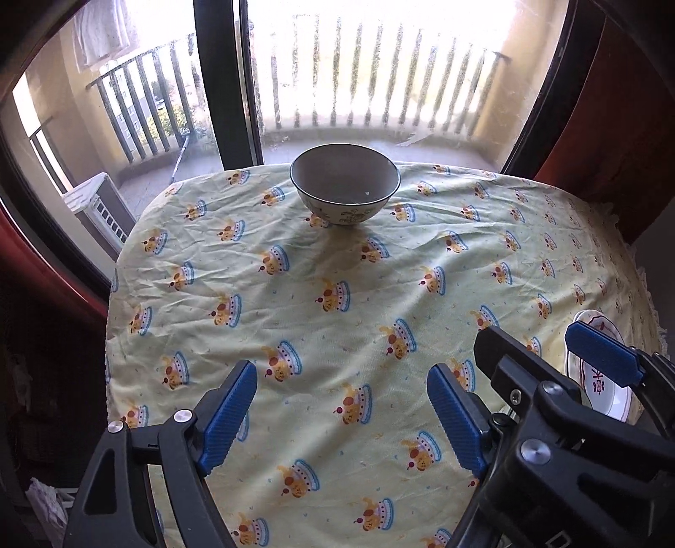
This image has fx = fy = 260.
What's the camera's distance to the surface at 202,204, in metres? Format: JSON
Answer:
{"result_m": 0.327}
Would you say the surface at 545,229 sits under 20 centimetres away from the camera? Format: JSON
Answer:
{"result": false}
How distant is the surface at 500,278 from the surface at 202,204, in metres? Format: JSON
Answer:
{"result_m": 0.435}
